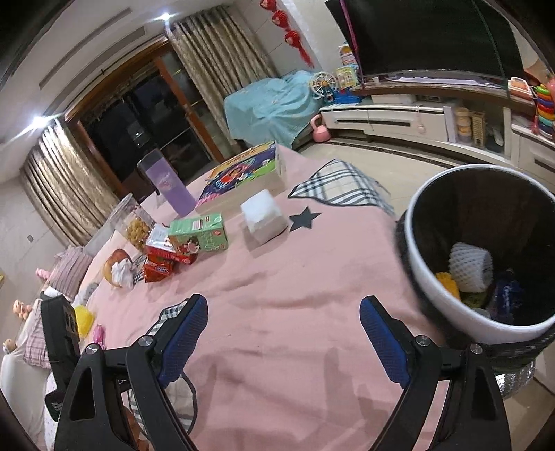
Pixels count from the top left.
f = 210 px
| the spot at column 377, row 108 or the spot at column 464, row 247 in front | spot at column 464, row 247 |
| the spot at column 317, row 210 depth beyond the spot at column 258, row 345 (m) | 0.103 |
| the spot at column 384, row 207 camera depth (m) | 0.242 |
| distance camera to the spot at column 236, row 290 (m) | 0.244 |
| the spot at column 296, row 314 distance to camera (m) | 0.186 |
